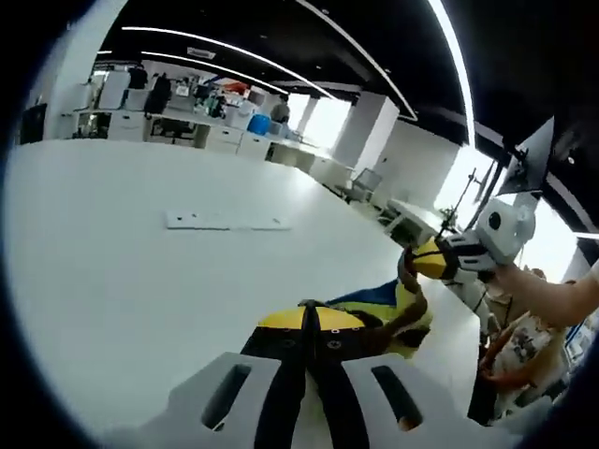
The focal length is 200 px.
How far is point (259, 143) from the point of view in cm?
222.4

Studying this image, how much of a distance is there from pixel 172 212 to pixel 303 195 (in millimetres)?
499

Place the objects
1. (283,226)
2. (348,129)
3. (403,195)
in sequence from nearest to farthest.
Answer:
(283,226), (403,195), (348,129)

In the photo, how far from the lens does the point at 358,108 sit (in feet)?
13.432

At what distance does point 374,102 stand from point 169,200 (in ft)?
15.688

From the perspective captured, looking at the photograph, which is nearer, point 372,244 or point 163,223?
point 163,223

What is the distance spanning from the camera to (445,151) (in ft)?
12.876

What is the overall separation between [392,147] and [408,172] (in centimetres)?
87.5

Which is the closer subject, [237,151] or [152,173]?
[152,173]

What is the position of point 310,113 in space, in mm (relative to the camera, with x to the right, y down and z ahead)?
(70, -3609, 5876)

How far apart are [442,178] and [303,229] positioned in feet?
16.309

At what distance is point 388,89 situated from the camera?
3.378 m

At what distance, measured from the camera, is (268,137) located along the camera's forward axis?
2.331 m

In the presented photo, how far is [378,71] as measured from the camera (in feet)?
9.220

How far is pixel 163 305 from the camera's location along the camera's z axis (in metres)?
0.170

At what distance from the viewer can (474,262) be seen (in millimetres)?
184

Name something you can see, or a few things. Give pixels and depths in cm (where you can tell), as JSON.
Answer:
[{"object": "flat white rectangular panel", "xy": [225, 222], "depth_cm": 37.5}, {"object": "garment", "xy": [379, 297]}, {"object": "table", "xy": [140, 271], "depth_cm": 18.5}, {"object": "person", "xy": [515, 346]}]

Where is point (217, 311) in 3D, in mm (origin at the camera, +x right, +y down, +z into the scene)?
(-110, 107, 206)
